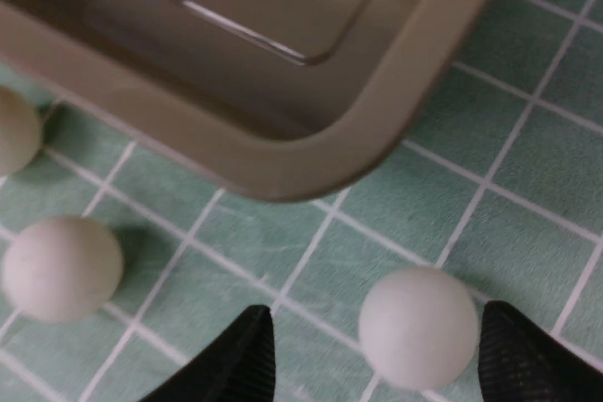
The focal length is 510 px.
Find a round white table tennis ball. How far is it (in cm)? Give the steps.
Pixel: (63, 260)
Edge pixels: (62, 216), (62, 321)
Apparent size = 321 - 216 = 105 px
Real size ≈ 4.0 cm
Distance from the camera = focal length · real size / apparent size = 510 · 4.0 / 105 = 19.4 cm
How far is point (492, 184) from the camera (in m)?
0.206
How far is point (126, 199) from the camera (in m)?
0.226
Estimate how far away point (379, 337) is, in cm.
17.1
